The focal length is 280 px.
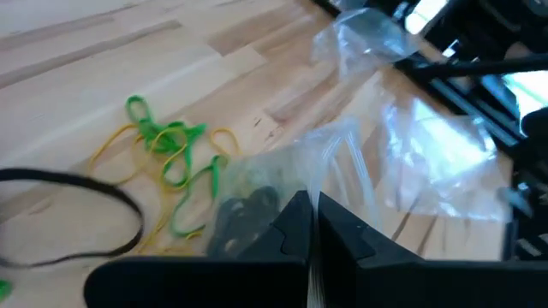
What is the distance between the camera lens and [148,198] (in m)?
0.24

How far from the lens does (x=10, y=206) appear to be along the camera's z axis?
207 millimetres

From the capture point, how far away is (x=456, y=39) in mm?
717

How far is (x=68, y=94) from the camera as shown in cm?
26.8

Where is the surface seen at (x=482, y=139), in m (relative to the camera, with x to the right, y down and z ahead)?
(0.349, -0.029, 0.465)

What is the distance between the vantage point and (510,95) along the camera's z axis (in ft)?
1.84

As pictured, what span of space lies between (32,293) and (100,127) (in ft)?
0.47

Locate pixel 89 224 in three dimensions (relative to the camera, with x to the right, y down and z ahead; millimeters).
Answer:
(-150, 55, 219)

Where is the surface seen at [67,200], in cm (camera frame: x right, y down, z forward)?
(-17.0, 3.6, 22.2)

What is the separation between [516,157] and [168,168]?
56.3 centimetres

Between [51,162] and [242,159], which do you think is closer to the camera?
[51,162]

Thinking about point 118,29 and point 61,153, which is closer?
point 61,153

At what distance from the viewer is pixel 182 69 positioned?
336 mm

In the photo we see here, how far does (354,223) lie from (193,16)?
41.0 cm

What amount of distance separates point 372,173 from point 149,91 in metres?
0.28

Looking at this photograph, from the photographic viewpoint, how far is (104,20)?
1.094 ft

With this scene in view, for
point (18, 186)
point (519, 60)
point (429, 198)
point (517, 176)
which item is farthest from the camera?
point (517, 176)

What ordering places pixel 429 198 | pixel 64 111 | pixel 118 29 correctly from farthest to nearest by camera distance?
pixel 429 198, pixel 118 29, pixel 64 111

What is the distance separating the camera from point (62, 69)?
280 mm

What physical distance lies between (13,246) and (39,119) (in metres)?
0.11

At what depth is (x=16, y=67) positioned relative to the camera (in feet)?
0.87

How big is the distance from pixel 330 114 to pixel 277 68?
0.333 feet
